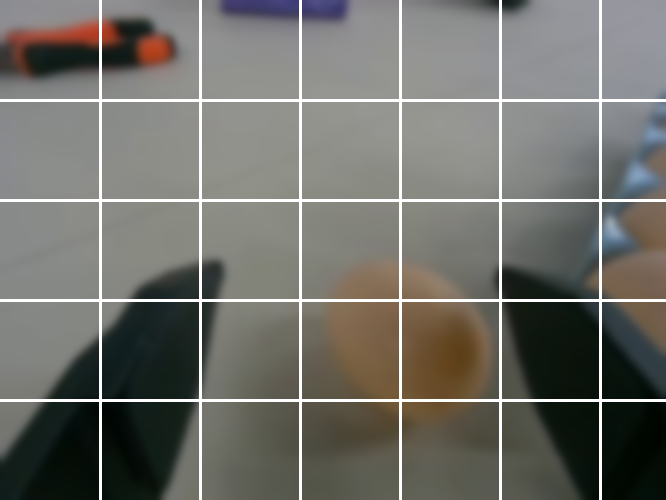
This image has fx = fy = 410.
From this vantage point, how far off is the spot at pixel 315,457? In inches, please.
approx. 4.1 inches
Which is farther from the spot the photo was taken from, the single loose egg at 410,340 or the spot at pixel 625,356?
the single loose egg at 410,340
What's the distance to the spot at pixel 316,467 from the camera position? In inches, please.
approx. 4.1 inches
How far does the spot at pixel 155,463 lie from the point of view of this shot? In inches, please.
approx. 2.5 inches
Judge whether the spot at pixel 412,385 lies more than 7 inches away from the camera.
nope
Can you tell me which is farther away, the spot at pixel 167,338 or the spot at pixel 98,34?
the spot at pixel 98,34
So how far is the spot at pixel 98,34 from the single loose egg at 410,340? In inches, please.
approx. 11.8 inches
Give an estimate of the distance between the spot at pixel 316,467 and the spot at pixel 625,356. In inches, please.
approx. 3.0 inches
